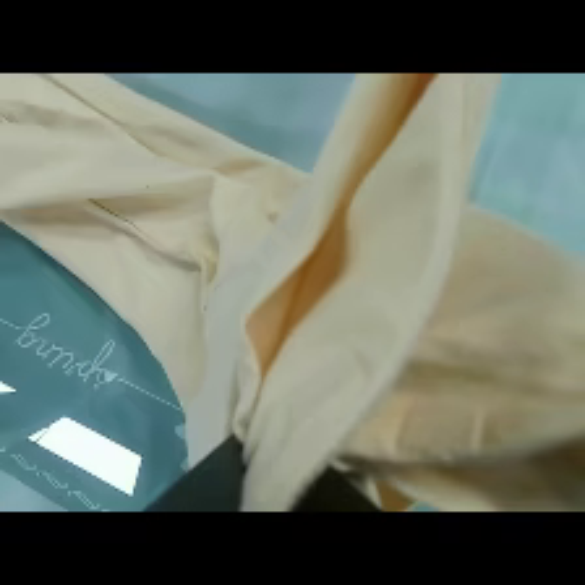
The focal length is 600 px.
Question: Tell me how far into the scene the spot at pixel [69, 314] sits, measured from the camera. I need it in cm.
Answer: 49.7 cm.

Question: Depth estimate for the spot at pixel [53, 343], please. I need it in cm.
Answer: 50.6 cm.

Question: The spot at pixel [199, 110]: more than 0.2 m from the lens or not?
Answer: Yes.

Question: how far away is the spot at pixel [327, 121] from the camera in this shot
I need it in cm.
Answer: 38.5 cm.

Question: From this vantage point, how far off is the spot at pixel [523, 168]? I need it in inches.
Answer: 13.6 in.

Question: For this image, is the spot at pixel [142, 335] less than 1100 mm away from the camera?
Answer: Yes.

